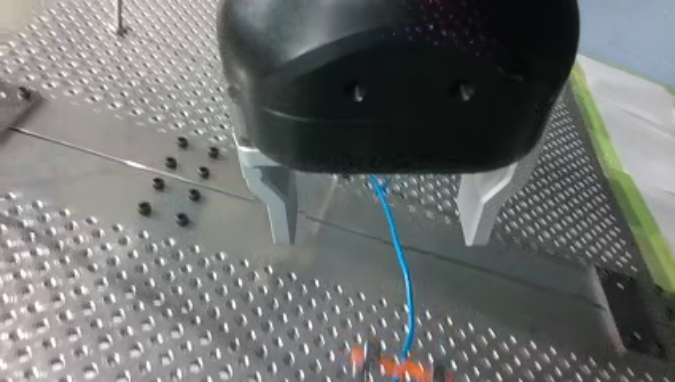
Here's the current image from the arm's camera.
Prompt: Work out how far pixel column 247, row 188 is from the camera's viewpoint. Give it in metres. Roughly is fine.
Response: 0.45 m

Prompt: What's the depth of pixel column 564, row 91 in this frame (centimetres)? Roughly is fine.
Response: 84 cm

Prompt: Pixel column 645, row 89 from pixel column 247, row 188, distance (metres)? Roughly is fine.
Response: 0.92 m

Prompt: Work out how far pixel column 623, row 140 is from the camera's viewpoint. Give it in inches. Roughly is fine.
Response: 31 in

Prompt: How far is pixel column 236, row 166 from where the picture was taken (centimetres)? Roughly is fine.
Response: 47 cm

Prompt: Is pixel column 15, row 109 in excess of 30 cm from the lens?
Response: Yes

